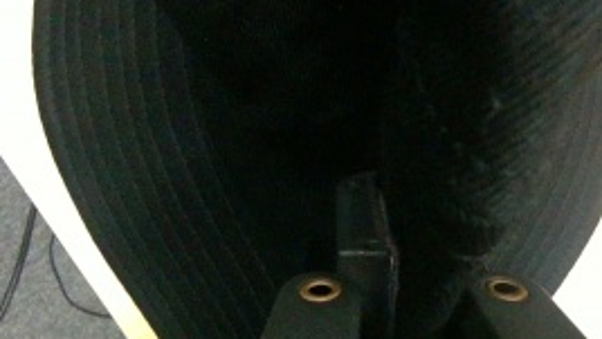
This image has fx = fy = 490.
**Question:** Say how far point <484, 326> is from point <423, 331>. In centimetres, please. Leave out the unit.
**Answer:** 1.6

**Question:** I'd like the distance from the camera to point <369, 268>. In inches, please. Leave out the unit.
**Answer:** 3.2

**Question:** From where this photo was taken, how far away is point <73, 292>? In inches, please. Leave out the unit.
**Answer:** 36.5

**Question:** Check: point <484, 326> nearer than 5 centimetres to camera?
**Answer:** no

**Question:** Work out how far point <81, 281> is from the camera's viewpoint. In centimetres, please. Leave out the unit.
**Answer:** 93.0

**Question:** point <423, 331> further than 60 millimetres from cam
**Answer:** yes

